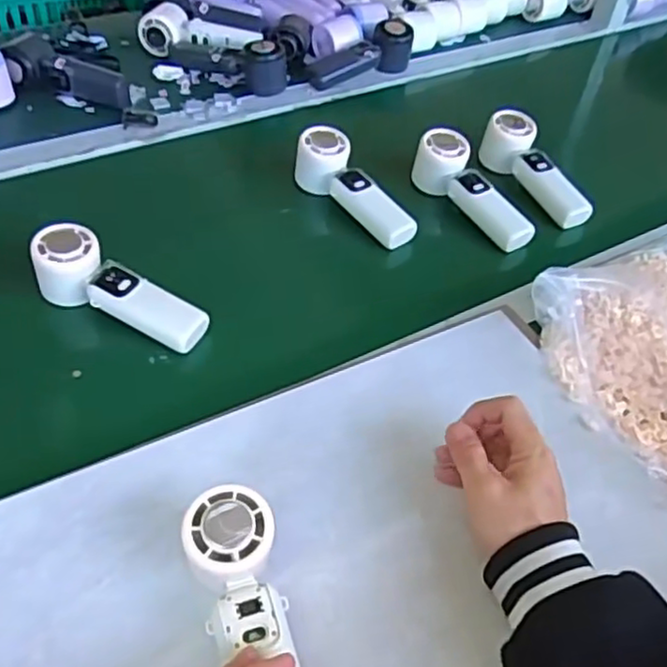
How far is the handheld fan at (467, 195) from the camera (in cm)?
75.7
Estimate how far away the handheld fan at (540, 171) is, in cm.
79.7
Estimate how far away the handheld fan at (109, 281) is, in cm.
60.8
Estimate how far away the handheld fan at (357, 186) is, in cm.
75.1
